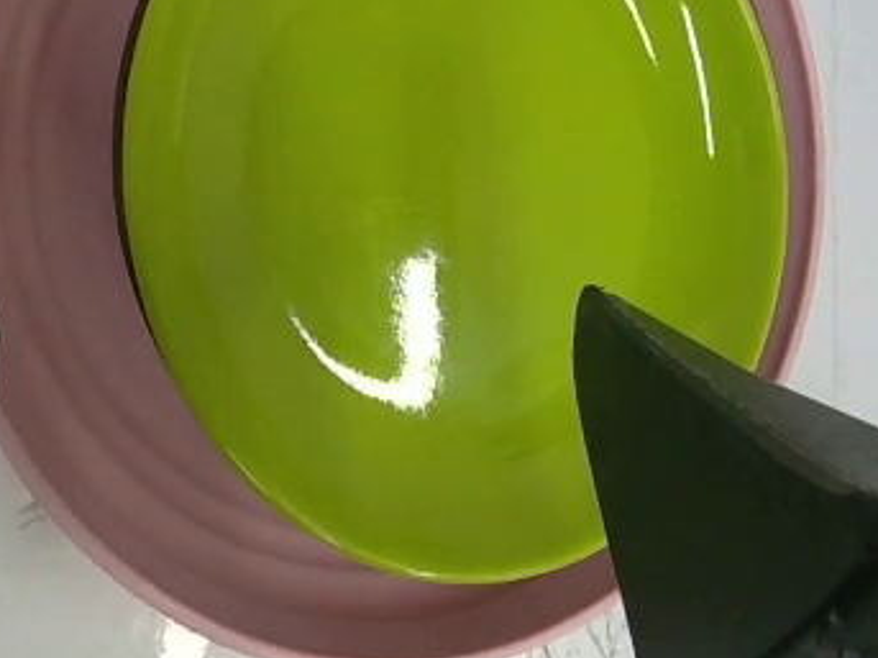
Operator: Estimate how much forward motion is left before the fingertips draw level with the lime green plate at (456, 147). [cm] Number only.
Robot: 5.8
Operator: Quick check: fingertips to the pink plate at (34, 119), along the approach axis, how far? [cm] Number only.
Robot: 3.5
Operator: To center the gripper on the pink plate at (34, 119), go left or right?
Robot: left
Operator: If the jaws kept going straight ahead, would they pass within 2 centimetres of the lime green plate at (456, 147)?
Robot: No
